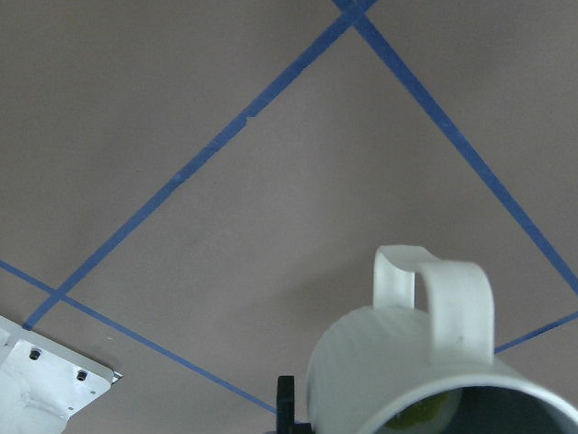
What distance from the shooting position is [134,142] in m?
0.334

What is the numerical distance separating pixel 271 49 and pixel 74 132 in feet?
0.542

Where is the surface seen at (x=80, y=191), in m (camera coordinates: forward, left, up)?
(0.362, 0.176, 0.022)

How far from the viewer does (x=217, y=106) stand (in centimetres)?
31.5

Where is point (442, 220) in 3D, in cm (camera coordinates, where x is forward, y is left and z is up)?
(37.6, -13.5, -0.3)

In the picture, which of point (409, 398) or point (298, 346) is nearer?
point (409, 398)

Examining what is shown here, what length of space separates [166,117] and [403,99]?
0.174m

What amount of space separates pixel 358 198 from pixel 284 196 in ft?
0.204

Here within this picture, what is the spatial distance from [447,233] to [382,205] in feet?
0.228

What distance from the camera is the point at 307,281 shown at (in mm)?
425

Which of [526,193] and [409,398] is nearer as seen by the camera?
[409,398]

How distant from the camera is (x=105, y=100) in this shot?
12.33 inches

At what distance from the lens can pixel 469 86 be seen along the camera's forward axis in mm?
303

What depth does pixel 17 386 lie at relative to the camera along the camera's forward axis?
20.05 inches

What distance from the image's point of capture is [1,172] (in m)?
0.352

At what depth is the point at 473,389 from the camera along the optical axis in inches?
7.77

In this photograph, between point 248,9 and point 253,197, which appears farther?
point 253,197
